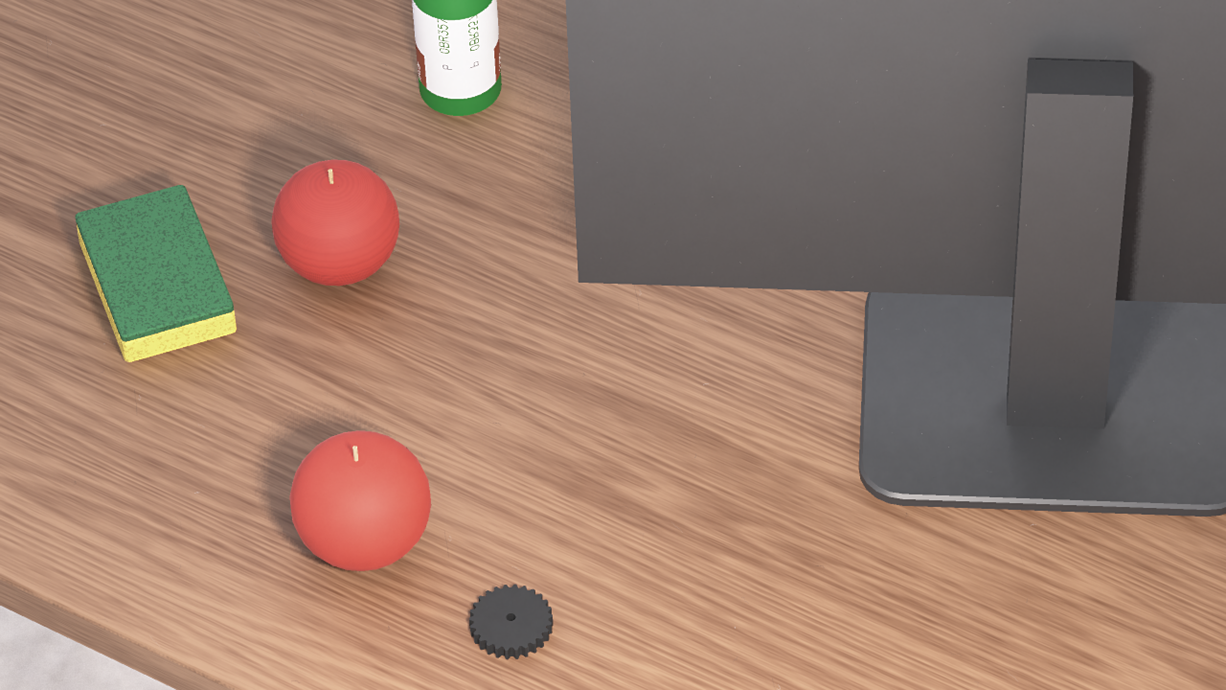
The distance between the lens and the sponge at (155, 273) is 2.67 m.
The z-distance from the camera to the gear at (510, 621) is 2.52 m.
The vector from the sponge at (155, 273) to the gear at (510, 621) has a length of 0.32 m.
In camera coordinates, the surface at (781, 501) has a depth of 2.58 m.
